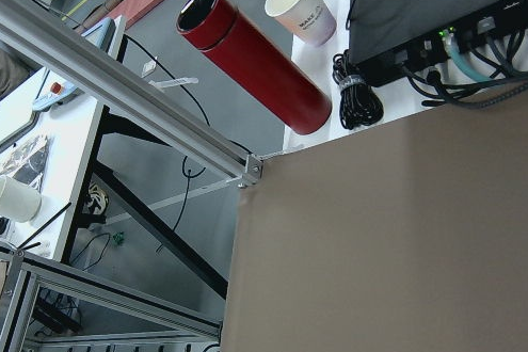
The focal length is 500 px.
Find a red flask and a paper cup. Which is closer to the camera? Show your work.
Red flask: at (252, 58), depth ≈ 57.6 cm
Paper cup: at (300, 9), depth ≈ 66.7 cm
Depths: 57.6 < 66.7
Closer to the camera: red flask
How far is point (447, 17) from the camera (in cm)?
48.3
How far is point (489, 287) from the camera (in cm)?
37.3
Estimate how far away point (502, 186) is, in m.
0.395
